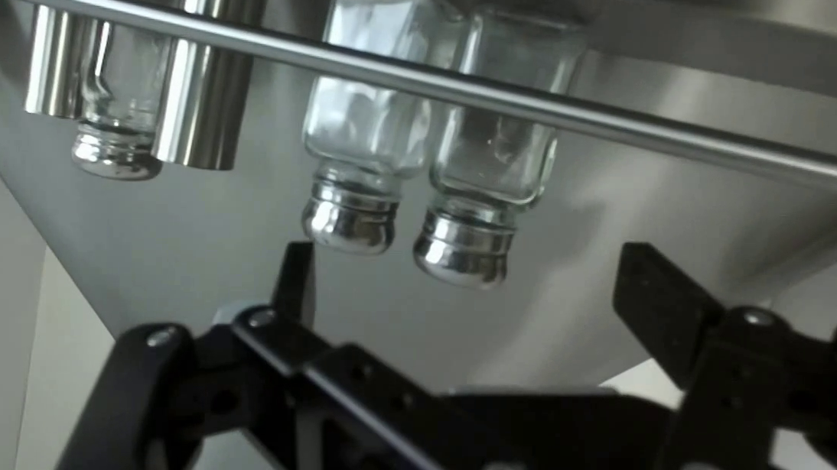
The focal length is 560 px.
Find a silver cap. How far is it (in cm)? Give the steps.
Location: (459, 247)
Edges: (416, 241), (506, 263)
Apparent size = sqrt((506 - 416)^2 + (263 - 241)^2) = 93 px
True size ≈ 3.3 cm
Depth = focal length * true size / apparent size = 560 * 3.3 / 93 = 19.9 cm
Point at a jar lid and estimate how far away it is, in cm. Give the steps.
Location: (112, 153)
Edges: (112, 178), (122, 133)
Apparent size = sqrt((122 - 112)^2 + (178 - 133)^2) = 46 px
True size ≈ 2.0 cm
Depth = focal length * true size / apparent size = 560 * 2.0 / 46 = 24.3 cm
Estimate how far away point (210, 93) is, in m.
0.211
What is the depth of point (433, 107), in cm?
19.7
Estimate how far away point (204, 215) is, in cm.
36.0
